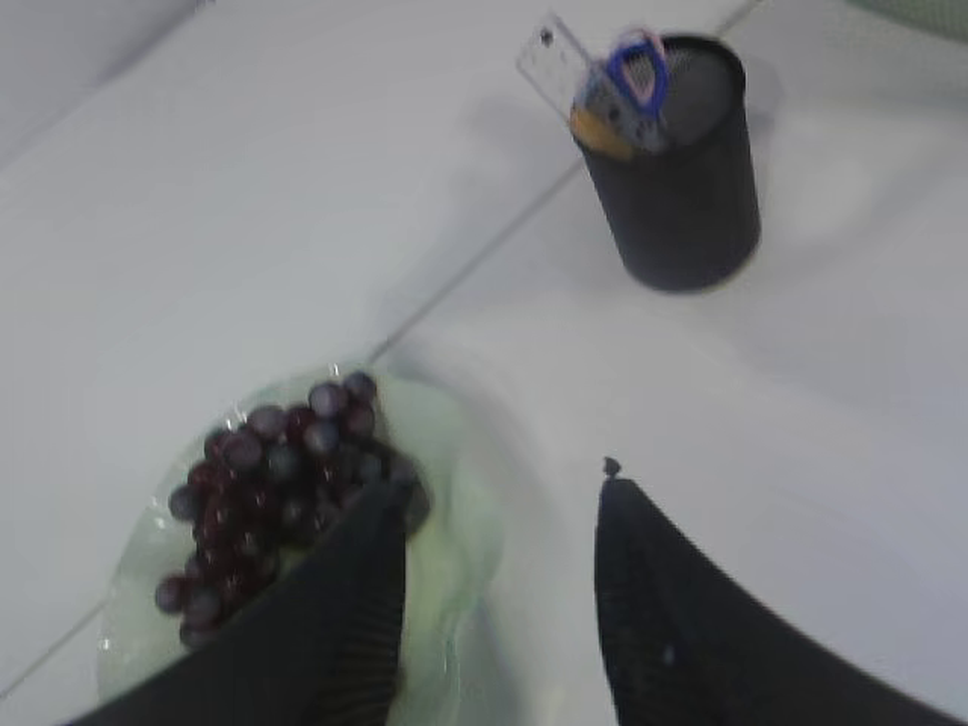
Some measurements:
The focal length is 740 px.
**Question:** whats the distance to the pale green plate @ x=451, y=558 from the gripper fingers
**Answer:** 275 mm away.

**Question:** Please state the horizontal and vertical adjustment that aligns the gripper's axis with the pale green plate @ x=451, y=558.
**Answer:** Move the gripper 21 mm left and 170 mm down.

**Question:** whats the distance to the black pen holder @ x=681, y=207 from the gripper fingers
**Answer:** 274 mm away.

